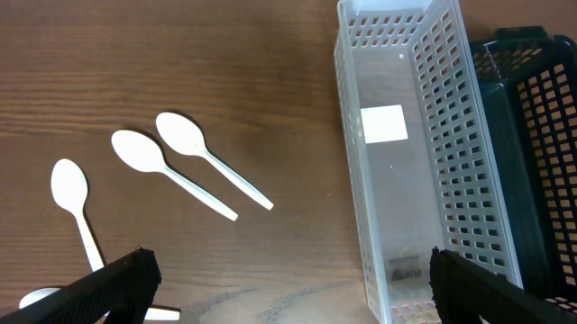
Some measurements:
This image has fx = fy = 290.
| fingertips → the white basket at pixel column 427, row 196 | 12.1 inches |
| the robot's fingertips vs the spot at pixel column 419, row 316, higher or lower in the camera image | higher |
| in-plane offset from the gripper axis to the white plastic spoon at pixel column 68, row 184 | left by 10.0 inches, then down by 3.8 inches |
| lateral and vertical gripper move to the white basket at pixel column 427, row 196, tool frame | right by 6.6 inches, then down by 4.8 inches |
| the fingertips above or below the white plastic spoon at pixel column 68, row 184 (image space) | below |
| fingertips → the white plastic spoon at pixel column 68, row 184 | 13.6 inches |
